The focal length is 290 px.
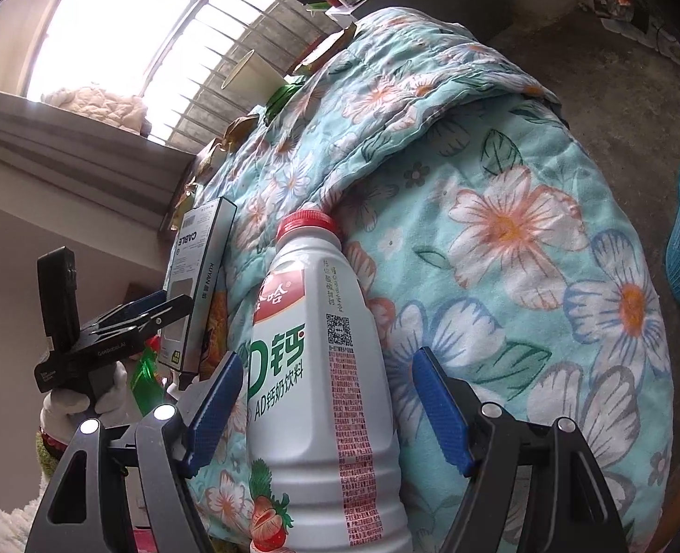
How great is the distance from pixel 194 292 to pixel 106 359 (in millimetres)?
113

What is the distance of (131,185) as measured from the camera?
46.05 inches

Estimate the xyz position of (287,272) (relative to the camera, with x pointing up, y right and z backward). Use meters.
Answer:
(0.002, -0.025, -0.135)

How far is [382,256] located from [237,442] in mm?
190

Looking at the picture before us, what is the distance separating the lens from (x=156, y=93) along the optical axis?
5.163 ft

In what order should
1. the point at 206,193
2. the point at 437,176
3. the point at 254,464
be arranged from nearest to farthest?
1. the point at 254,464
2. the point at 437,176
3. the point at 206,193

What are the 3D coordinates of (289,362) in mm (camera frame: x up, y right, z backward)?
(-33, -19, -105)

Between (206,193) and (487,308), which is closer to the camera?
(487,308)

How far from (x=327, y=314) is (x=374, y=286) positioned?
4.7 cm

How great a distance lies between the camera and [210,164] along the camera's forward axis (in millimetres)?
433

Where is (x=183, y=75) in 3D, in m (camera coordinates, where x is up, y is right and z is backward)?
(1.568, -1.173, -1.552)

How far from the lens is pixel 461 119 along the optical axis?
14.0 centimetres

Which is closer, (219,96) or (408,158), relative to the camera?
(408,158)

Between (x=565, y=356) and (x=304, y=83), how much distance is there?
383 millimetres

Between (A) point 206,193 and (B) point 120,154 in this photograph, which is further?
(B) point 120,154

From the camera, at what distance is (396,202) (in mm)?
161

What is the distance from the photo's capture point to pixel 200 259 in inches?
10.45

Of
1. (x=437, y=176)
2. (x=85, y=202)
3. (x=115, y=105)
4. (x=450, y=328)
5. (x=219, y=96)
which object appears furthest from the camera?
(x=219, y=96)

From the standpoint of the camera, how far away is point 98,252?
1.012 metres

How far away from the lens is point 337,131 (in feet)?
0.670

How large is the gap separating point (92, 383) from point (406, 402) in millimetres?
260

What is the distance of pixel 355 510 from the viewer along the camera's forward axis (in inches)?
2.78

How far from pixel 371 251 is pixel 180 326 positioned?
0.207m
